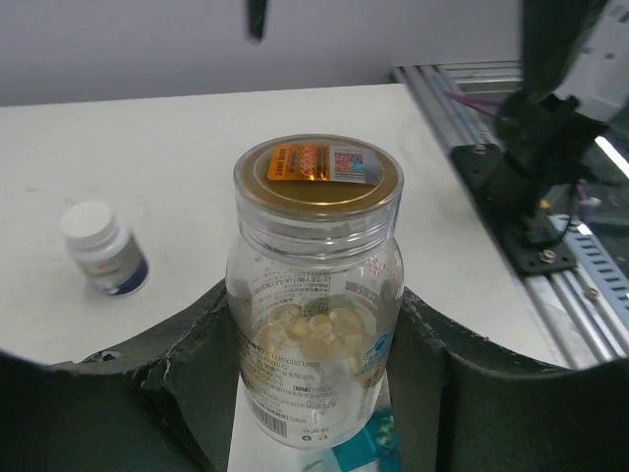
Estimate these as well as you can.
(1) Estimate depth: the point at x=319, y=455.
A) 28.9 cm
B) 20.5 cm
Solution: A) 28.9 cm
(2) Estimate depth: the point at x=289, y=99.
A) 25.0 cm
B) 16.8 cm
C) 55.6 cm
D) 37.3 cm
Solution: C) 55.6 cm
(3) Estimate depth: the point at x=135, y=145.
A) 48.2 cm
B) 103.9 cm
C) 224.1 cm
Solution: A) 48.2 cm
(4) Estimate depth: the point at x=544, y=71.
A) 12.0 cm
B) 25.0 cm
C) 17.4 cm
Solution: A) 12.0 cm
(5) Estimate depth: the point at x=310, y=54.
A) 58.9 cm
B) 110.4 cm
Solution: A) 58.9 cm
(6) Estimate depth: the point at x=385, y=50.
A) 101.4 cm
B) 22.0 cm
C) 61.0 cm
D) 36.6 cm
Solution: C) 61.0 cm
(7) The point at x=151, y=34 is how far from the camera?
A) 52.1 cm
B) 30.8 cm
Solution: A) 52.1 cm
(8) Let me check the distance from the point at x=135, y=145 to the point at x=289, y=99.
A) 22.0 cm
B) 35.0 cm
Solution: A) 22.0 cm
